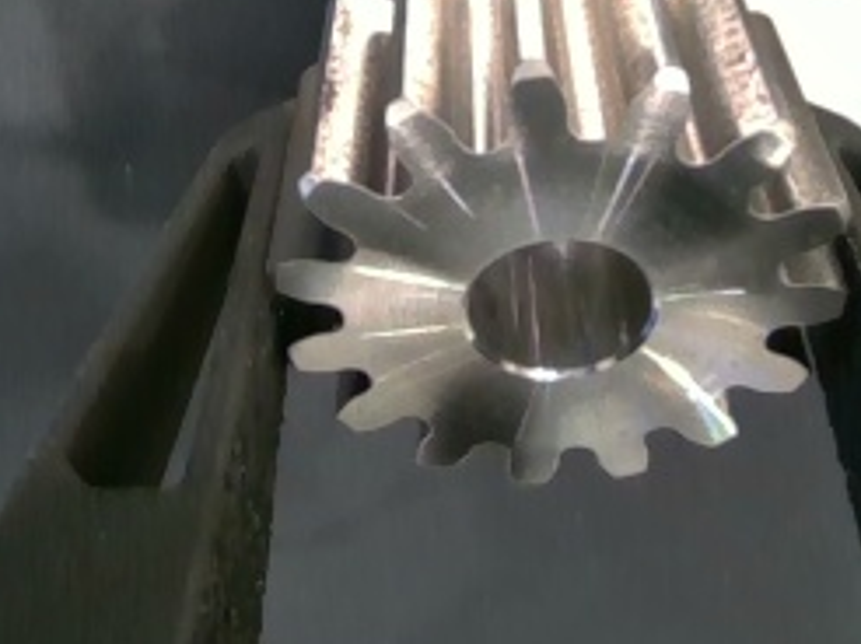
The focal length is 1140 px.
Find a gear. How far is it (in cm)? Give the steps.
Location: (575, 187)
Edges: (316, 140), (826, 246)
Size in pixels = sqrt((826 - 316)**2 + (246 - 140)**2) = 521 px
Physical size ~ 4.3 cm
Depth = focal length * physical size / size in pixels = 1140 * 4.3 / 521 = 9.4 cm
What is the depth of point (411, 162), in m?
0.088
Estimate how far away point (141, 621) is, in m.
0.068
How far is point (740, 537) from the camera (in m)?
0.218
